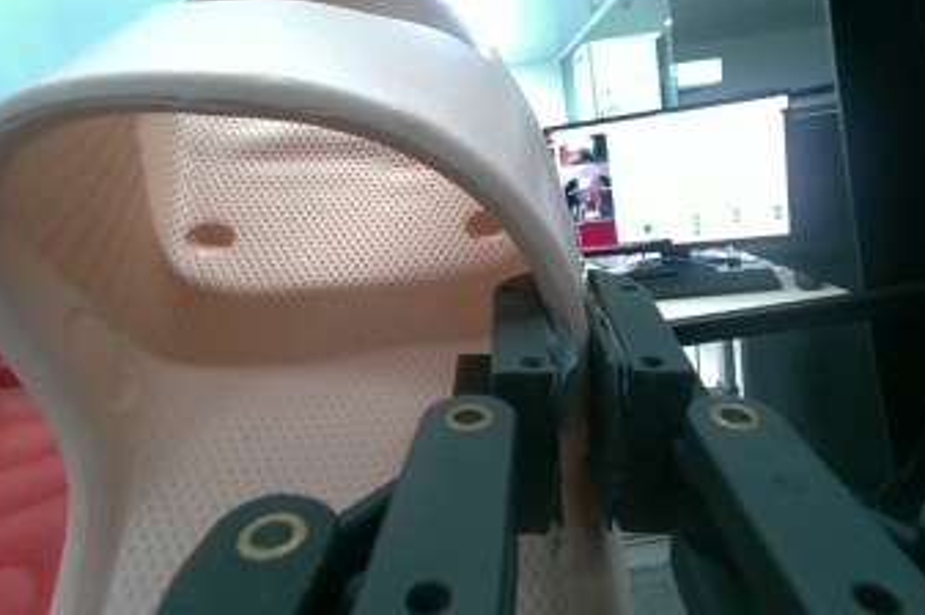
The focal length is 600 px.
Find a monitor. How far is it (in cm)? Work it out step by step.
Position in the image: (693, 168)
Edges: (665, 111), (686, 250)
Size in pixels = √((686 - 665)² + (250 - 111)²) = 141 px
Real size ≈ 35.8 cm
Distance = focal length × real size / size in pixels = 600 × 35.8 / 141 = 152.3 cm
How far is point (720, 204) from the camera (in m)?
1.511
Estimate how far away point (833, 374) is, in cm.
152.5
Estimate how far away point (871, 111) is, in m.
1.080
